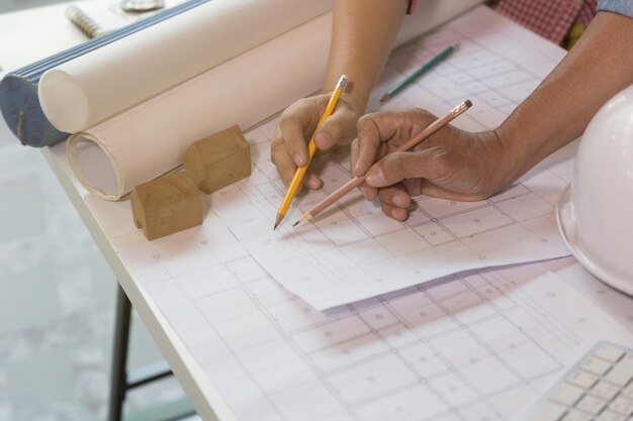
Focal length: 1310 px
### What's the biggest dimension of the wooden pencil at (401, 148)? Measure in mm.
178 millimetres

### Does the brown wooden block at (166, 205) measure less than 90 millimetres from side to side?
Yes

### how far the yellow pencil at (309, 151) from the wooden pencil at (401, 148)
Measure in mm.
80 millimetres

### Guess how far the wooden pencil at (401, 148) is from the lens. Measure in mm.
1097 millimetres

